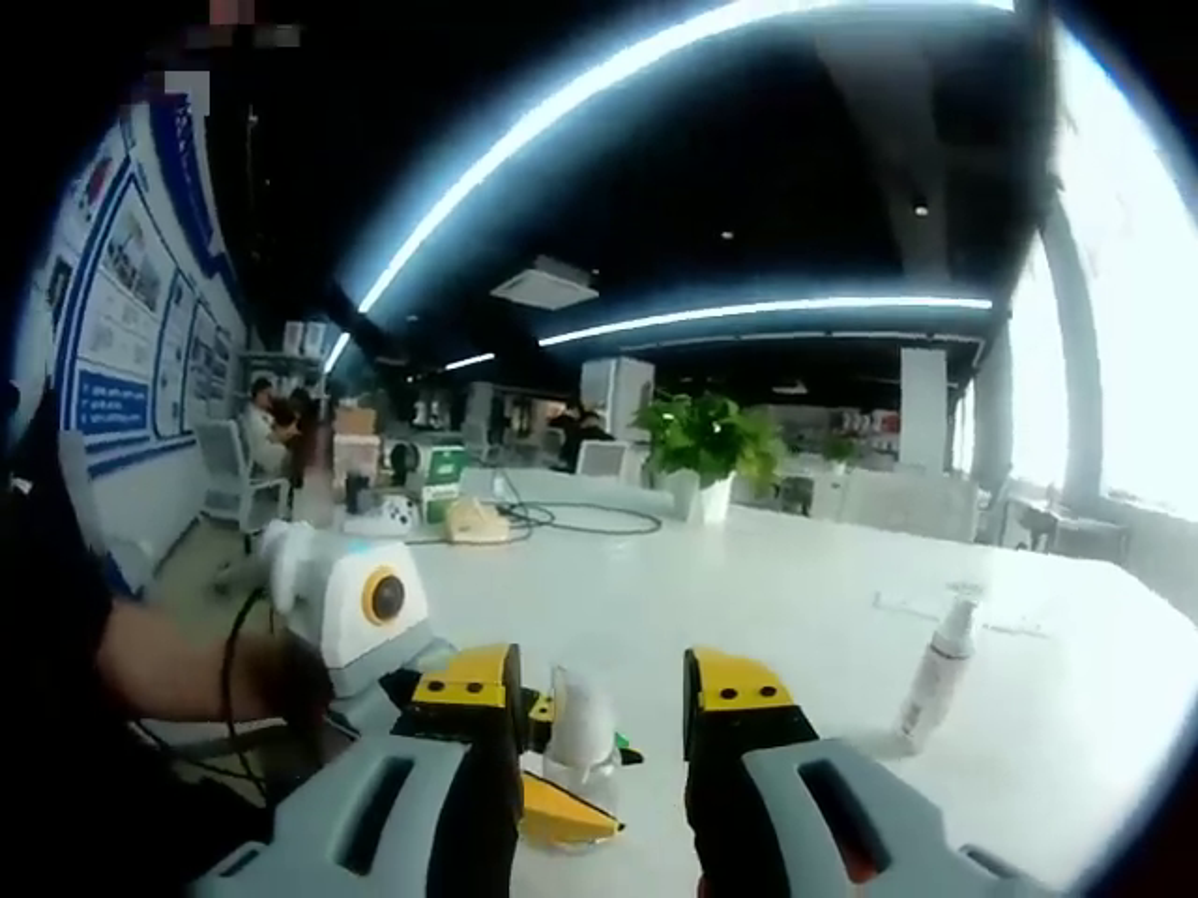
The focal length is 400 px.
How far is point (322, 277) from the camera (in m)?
3.19
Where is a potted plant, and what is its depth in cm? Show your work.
Location: (704, 440)
Edge pixels: (666, 474), (763, 414)
Span in the image = √((763 − 666)² + (474 − 414)²) = 114 px
Actual span ≈ 26.8 cm
Distance = focal length × actual span / span in the image = 400 × 26.8 / 114 = 94.0 cm
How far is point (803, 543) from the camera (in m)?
0.79
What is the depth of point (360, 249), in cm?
282.9
